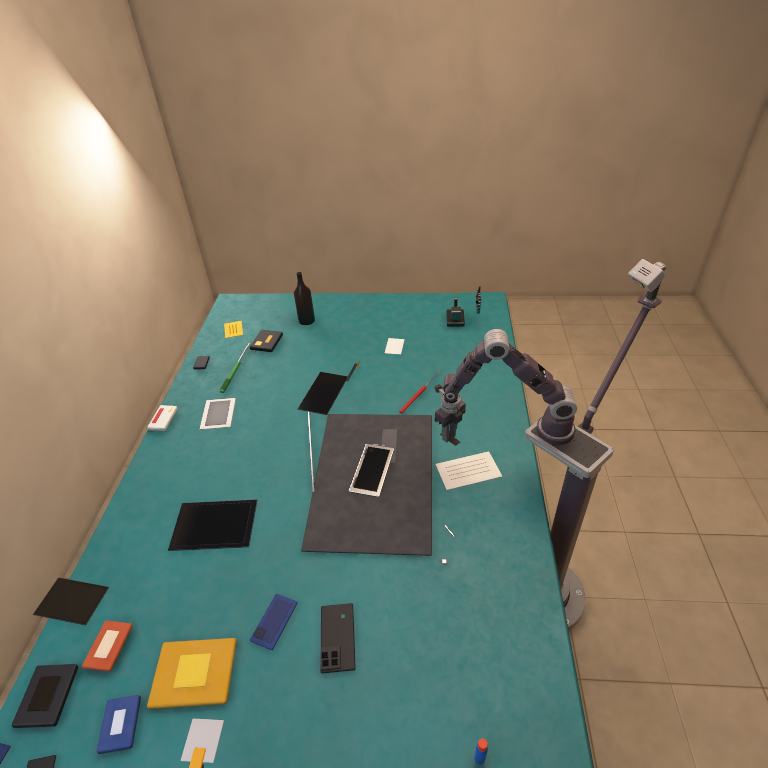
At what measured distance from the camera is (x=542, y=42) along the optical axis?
10.604 feet

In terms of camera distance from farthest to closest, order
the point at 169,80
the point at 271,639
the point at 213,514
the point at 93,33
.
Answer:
1. the point at 169,80
2. the point at 93,33
3. the point at 213,514
4. the point at 271,639

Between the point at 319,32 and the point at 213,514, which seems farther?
the point at 319,32

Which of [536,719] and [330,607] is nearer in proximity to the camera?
[536,719]

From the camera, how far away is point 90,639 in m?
1.695

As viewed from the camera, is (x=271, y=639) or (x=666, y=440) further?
(x=666, y=440)

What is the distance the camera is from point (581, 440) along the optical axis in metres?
1.895

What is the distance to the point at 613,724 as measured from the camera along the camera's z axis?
2.122 m

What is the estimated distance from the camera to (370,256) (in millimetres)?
4212

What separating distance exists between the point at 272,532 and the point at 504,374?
123.1cm

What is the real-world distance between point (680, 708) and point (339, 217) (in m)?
3.407

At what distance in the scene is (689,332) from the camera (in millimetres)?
3916

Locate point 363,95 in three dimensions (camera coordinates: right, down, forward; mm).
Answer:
(-127, -1794, 3478)

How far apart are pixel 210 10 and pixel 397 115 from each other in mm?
1220

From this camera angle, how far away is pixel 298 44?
3317mm

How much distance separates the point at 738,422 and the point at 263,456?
2.744 metres

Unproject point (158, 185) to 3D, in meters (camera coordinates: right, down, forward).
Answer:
(-1.455, -1.281, 3.611)

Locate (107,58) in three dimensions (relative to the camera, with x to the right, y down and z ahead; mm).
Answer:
(-1497, -1762, 3029)

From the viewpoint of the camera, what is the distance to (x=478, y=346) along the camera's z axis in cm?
171.6

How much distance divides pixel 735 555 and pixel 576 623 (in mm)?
879

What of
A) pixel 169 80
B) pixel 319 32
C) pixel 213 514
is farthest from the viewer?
pixel 169 80

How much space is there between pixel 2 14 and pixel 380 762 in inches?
119.68

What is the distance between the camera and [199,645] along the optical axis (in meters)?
1.648
